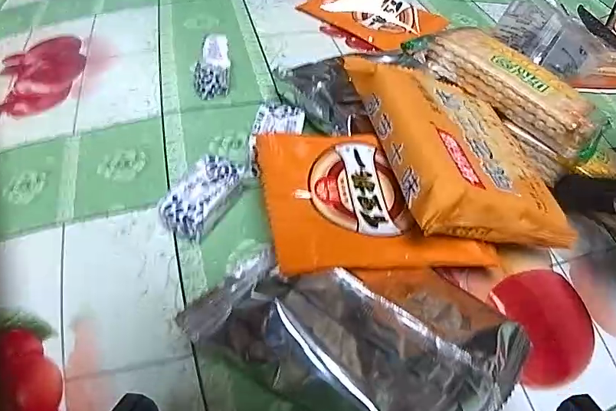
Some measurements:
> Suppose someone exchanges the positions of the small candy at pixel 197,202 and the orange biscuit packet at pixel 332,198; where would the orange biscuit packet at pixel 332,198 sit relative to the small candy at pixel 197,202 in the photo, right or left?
Left
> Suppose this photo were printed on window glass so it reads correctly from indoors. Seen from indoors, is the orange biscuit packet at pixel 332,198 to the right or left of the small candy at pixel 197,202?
Right
